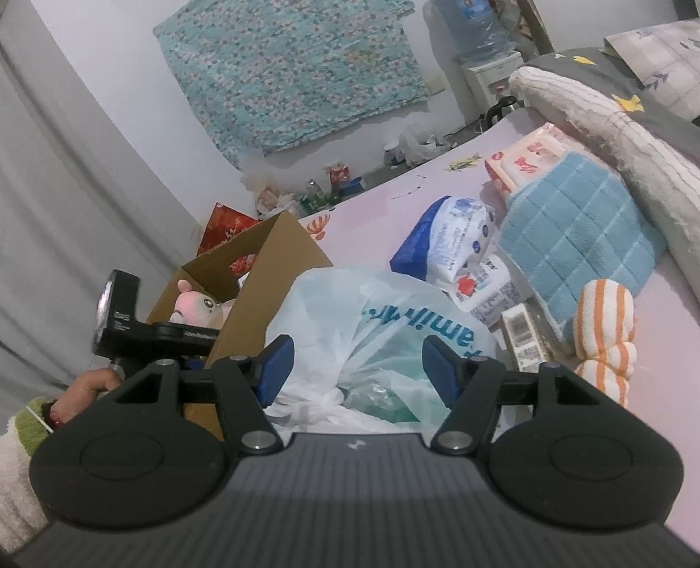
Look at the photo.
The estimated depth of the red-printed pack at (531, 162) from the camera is 35.4 cm.
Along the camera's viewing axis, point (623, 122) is 24.2 cm out.
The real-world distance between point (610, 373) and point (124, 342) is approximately 42.4 cm.
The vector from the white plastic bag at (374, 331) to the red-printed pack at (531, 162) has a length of 29.2 cm.
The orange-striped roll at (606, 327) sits 17.6 cm from the camera.
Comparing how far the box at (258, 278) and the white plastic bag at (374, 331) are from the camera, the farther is the box.
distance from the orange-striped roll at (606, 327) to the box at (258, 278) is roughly 35.3 cm
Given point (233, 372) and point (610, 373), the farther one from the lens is point (610, 373).
